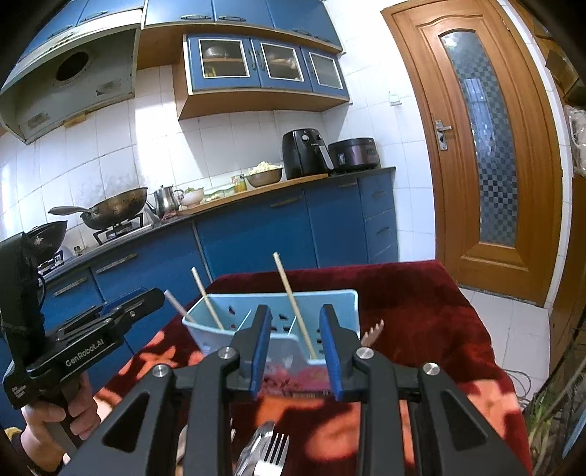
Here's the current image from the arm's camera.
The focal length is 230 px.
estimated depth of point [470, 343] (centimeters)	20.2
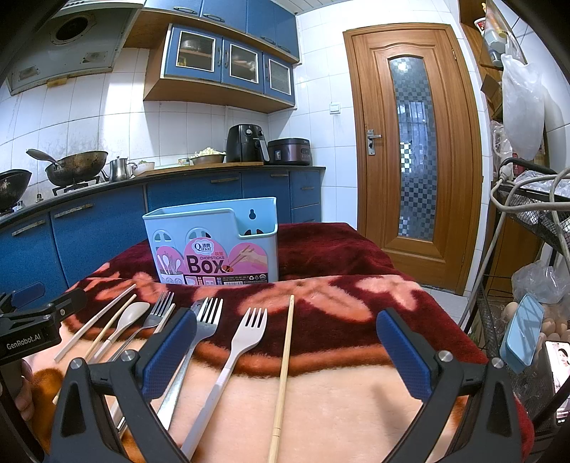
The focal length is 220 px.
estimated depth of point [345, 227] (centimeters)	53.2
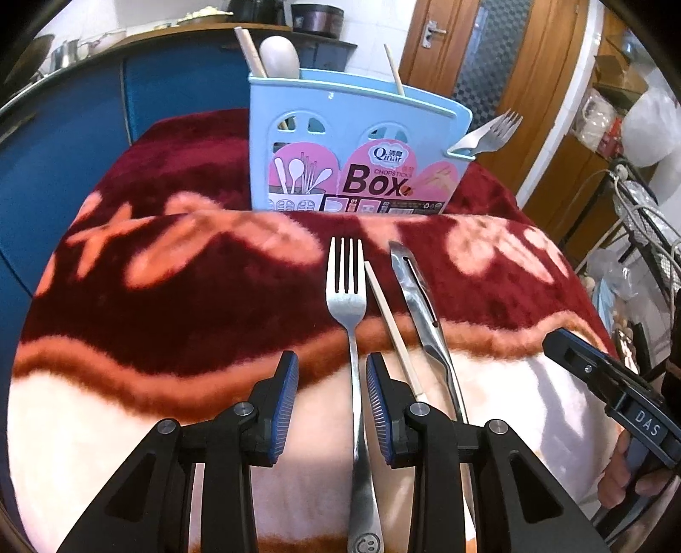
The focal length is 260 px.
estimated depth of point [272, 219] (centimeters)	18.5
